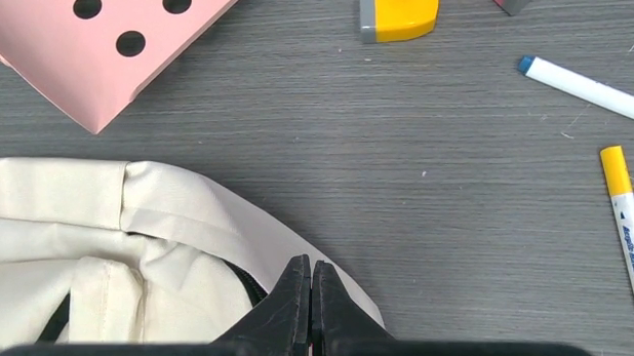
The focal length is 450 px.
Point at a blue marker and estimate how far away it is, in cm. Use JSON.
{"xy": [617, 99], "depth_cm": 28.0}
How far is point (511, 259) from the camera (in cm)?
29.2
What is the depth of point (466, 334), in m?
0.293
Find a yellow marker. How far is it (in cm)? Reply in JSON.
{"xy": [632, 242], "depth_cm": 27.3}
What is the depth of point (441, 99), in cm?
30.7
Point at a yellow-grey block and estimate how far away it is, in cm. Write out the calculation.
Position in the image: (396, 4)
Edge pixels: (359, 8), (438, 8)
Size in the image = 438 − 359 = 79 px
Real size ≈ 5.2 cm
Distance = focal length × real size ÷ size in the image = 450 × 5.2 ÷ 79 = 29.6 cm
